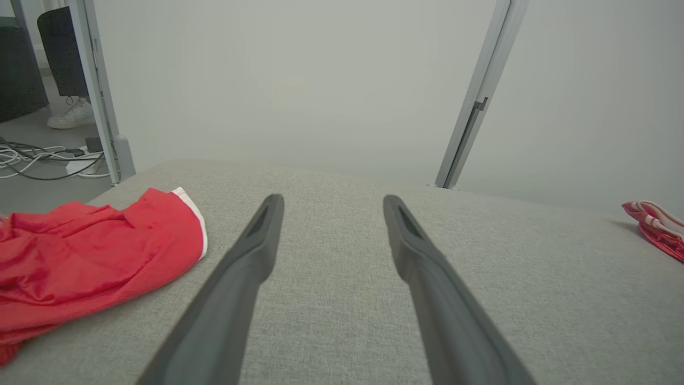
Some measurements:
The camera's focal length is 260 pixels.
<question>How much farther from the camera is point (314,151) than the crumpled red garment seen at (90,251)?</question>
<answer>roughly 21.3 in</answer>
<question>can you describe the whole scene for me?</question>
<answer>two grey gripper fingers reach out over a grey fabric-like surface, with a crumpled red cloth with white trim on the left and a red and white folded cloth at the right edge. pale panels with metal frames stand behind the surface. at the far left you can see some cables and a white shoe on the floor.</answer>
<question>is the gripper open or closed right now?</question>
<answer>The gripper is open, with a clear gap between its two fingers.</answer>
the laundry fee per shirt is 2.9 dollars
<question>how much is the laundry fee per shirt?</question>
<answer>the laundry fee is 2.9 dollars per shirt.</answer>
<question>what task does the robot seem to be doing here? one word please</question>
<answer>folding</answer>
